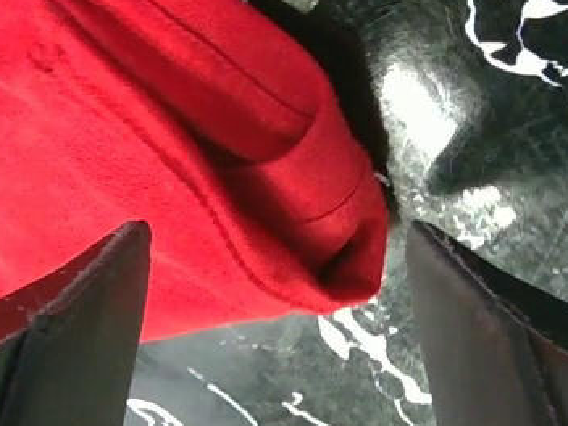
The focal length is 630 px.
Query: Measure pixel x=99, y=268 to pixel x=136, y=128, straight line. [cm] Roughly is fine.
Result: 6 centimetres.
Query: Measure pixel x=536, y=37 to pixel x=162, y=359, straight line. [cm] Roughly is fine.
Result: 18 centimetres.
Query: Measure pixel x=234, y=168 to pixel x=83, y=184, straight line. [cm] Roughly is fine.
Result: 6 centimetres.
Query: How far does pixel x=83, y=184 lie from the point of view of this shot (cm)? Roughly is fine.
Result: 19 centimetres.
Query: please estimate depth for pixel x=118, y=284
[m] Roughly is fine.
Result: 0.12 metres.
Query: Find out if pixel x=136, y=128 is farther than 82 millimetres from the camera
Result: Yep.
